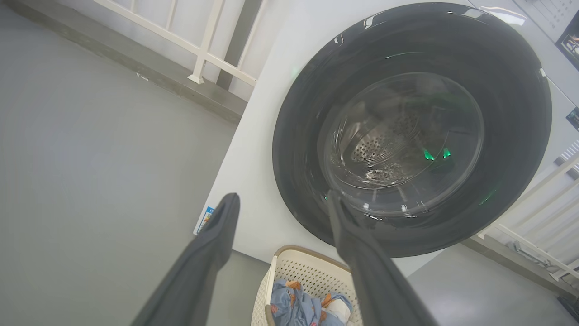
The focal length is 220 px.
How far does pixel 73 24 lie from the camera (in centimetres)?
99.7

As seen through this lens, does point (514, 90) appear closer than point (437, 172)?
Yes

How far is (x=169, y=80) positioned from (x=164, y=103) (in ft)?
0.552

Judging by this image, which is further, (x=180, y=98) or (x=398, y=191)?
(x=180, y=98)

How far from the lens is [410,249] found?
494 mm

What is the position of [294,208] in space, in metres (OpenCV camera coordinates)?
(0.011, 0.069, 0.469)

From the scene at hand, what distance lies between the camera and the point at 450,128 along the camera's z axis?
41.8 cm

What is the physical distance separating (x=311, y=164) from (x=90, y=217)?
0.528 metres

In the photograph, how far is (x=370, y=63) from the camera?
340 millimetres

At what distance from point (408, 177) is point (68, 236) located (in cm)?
75.4

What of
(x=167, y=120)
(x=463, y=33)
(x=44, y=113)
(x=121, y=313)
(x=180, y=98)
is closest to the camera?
(x=463, y=33)

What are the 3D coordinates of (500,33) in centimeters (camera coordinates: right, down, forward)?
(29.5, -19.9, 29.1)

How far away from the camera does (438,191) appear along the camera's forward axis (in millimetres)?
481

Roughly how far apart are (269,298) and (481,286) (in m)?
1.458

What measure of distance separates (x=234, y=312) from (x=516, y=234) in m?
2.179

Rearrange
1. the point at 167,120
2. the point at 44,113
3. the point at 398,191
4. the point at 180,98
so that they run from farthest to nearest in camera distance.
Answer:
the point at 180,98 > the point at 167,120 > the point at 44,113 > the point at 398,191

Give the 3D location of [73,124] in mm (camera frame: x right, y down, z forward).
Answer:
(-691, -164, 680)

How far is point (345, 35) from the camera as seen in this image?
1.026 feet

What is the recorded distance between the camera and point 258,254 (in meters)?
0.603

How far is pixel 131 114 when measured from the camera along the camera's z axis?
866 millimetres

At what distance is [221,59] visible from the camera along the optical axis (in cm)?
115.6

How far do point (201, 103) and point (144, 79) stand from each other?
31.4 centimetres
